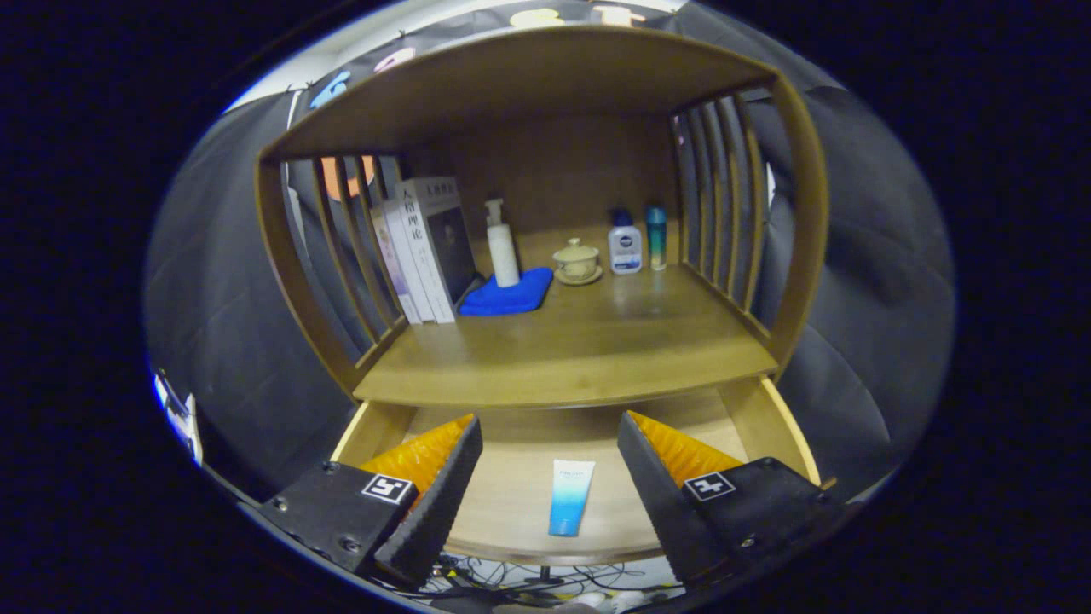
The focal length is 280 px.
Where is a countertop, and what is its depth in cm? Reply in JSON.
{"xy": [580, 341], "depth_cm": 33.8}
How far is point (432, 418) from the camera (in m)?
0.376
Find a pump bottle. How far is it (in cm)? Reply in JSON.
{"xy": [501, 246], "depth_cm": 48.4}
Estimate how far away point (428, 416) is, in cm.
37.8
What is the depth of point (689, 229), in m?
0.450
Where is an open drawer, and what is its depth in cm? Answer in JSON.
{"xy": [771, 418], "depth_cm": 19.8}
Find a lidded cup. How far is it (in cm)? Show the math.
Position in the image: (577, 261)
Edges: (557, 264), (599, 259)
Apparent size = sqrt((599 - 557)^2 + (264 - 259)^2) = 42 px
True size ≈ 7.4 cm
Distance = focal length * true size / apparent size = 280 * 7.4 / 42 = 49.3 cm
